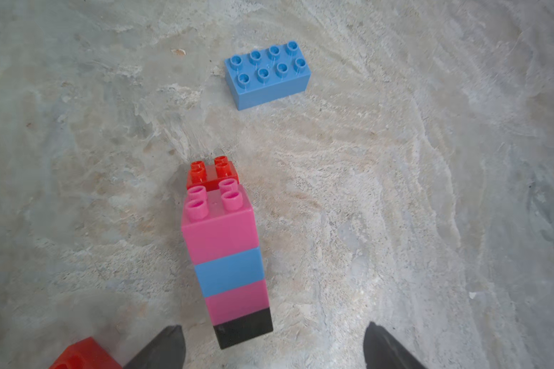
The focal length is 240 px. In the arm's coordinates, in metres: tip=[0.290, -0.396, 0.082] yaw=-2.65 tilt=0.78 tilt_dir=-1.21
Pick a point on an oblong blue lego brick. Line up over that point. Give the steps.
Oblong blue lego brick: at (229, 272)
Where the gripper would land: (267, 319)
Gap right in the picture ≈ -0.021 m
Gap up in the picture ≈ 0.023 m
Picture right, in the arm's axes = (cos(yaw), sin(yaw)) = (cos(-2.65), sin(-2.65)) = (-0.882, -0.472)
Picture up, in the arm's axes = (-sin(yaw), cos(yaw)) = (0.472, -0.882)
Move = gap right * picture right + gap up * picture up = -0.021 * (-0.882, -0.472) + 0.023 * (0.472, -0.882) = (0.029, -0.010) m
New position = tip + move = (0.290, -0.396) + (0.029, -0.010) = (0.319, -0.406) m
Length of the move = sqrt(0.029^2 + (-0.010)^2) = 0.031 m
Lined up before moving (within 0.02 m)? 0.031 >= 0.02, so no
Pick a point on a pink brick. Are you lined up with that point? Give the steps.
Pink brick: at (239, 302)
Where the gripper would land: (267, 319)
Gap right in the picture ≈ -0.015 m
Gap up in the picture ≈ 0.009 m
Picture right, in the arm's axes = (cos(yaw), sin(yaw)) = (cos(-2.65), sin(-2.65)) = (-0.882, -0.472)
Picture up, in the arm's axes = (-sin(yaw), cos(yaw)) = (0.472, -0.882)
Move = gap right * picture right + gap up * picture up = -0.015 * (-0.882, -0.472) + 0.009 * (0.472, -0.882) = (0.017, -0.001) m
New position = tip + move = (0.290, -0.396) + (0.017, -0.001) = (0.307, -0.397) m
Length of the move = sqrt(0.017^2 + (-0.001)^2) = 0.017 m
Lined up (within 0.02 m)? 0.017 < 0.02, so yes
